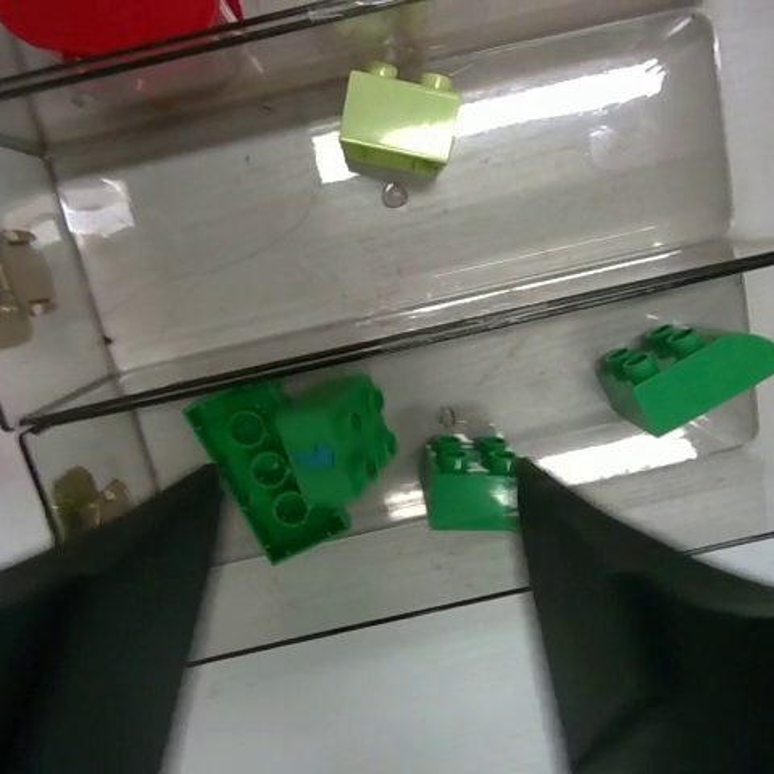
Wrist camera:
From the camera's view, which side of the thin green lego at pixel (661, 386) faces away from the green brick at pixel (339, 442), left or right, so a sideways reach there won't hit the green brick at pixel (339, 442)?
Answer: right
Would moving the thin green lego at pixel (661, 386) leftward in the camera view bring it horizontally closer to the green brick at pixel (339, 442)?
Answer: yes
